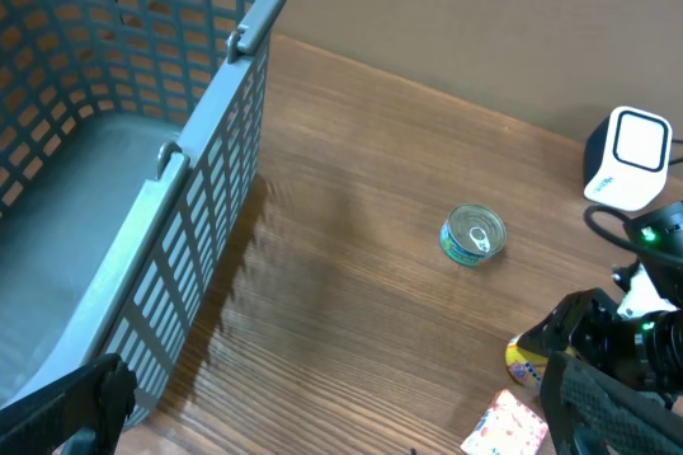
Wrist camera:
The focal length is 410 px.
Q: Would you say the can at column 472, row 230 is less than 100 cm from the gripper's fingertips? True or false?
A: True.
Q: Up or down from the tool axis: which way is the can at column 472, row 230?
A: Down.
